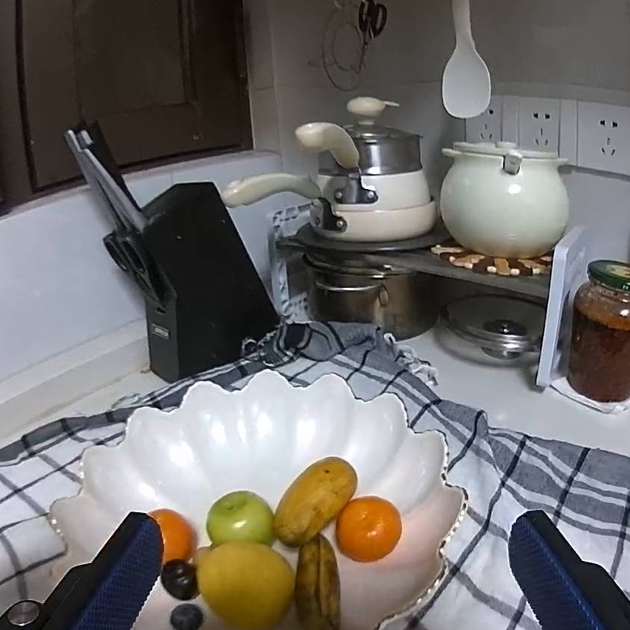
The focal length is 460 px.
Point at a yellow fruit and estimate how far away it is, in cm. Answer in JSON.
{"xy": [247, 582], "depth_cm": 24.9}
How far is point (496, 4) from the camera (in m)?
0.450
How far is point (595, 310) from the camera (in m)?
0.433
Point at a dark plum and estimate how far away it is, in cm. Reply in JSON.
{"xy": [181, 578], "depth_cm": 27.8}
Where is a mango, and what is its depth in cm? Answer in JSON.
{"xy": [316, 501], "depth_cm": 29.8}
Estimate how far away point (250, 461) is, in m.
0.405
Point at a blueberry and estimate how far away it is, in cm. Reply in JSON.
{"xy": [187, 617], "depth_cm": 25.9}
